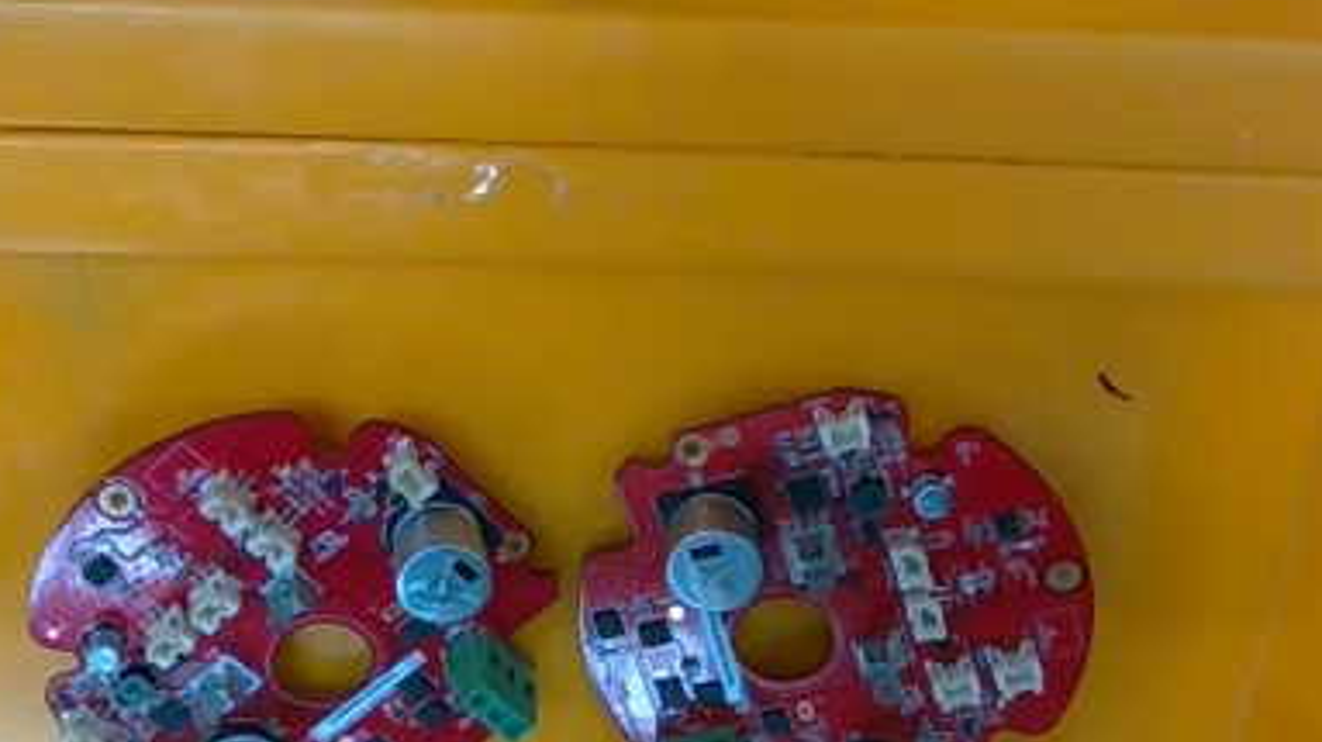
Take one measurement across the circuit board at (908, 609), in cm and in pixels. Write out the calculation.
Real size: about 9.1 cm
Endpoints: (581, 609), (1092, 609)
Apparent size = 1092 - 581 = 511 px
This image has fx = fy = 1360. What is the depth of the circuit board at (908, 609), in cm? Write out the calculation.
Depth = focal length * real size / apparent size = 1360 * 9.1 / 511 = 24.2 cm
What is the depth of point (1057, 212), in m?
0.163
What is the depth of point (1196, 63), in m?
0.156
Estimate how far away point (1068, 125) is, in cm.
15.9
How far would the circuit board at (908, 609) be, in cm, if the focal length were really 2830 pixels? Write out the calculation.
Depth = focal length * real size / apparent size = 2830 * 9.1 / 511 = 50.4 cm
